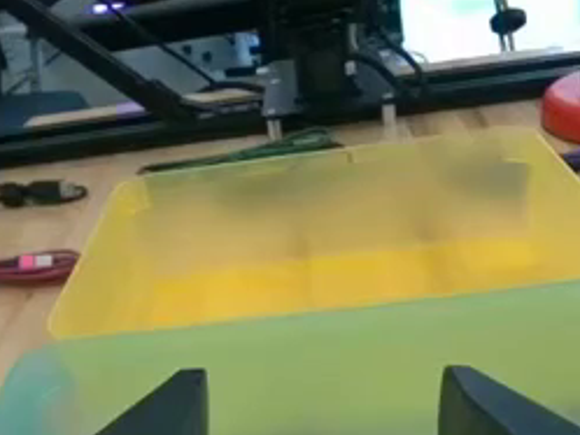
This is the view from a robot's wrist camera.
how far away is pixel x=266, y=291 from the camera in this shot
I need it in cm. A rough figure will do. Number only.
Answer: 45
camera to pixel x=338, y=371 distance pls
I need it in cm. A rough figure will do. Number only.
Answer: 31
How far from the camera would you say pixel x=369, y=38 is in cm? A rough figure will do. Number only.
Answer: 74
Pixel x=271, y=26 — depth in cm? A rough figure will do. Number only.
Answer: 71
